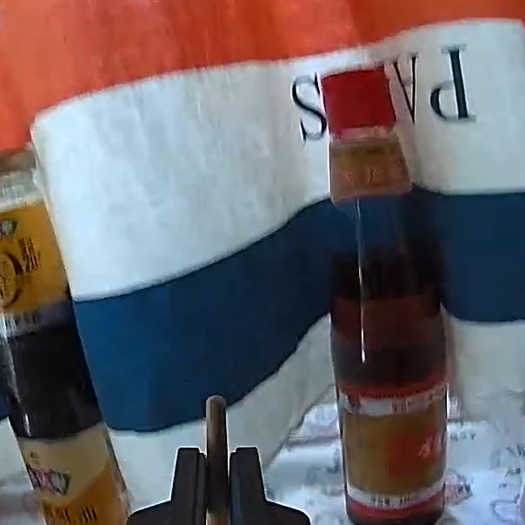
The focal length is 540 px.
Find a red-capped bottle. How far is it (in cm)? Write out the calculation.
Location: (387, 309)
Opposite edges: (331, 305), (439, 297)
Span in pixels = sqrt((439 - 331)^2 + (305 - 297)^2) = 108 px
Real span ≈ 5.7 cm
Distance from the camera = focal length * real span / span in pixels = 540 * 5.7 / 108 = 28.5 cm
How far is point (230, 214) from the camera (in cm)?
22.3
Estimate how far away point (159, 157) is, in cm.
20.0
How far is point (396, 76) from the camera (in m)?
0.229
